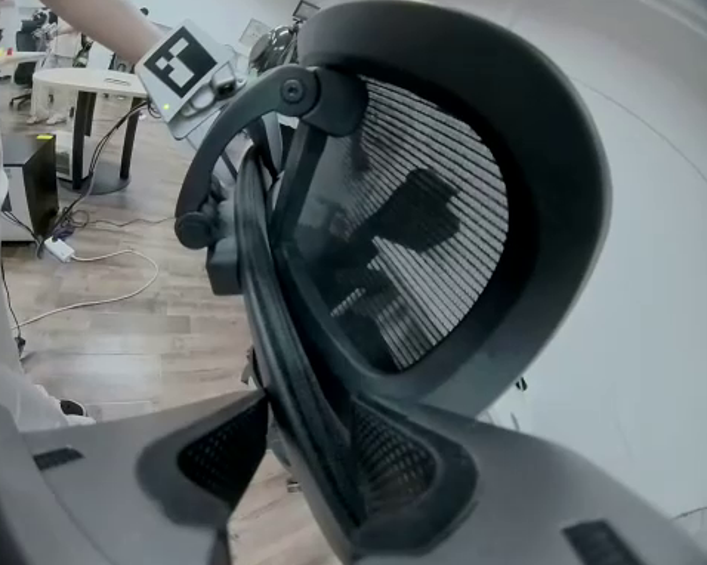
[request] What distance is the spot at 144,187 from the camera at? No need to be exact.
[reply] around 119 centimetres
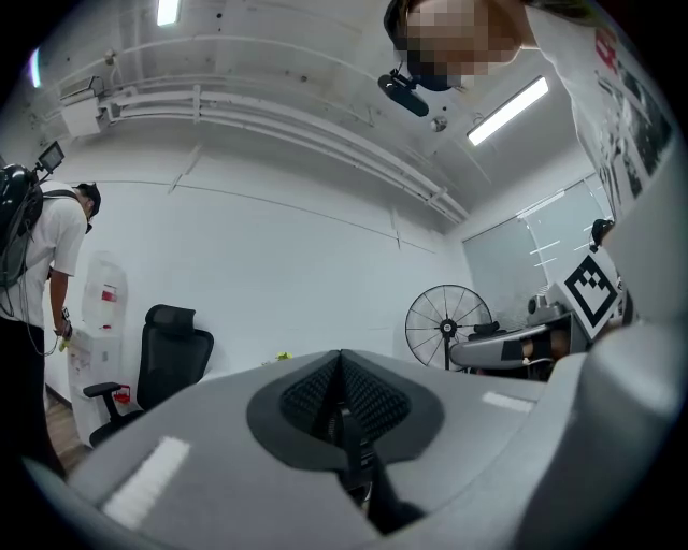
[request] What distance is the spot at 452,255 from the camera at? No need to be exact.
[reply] around 272 centimetres
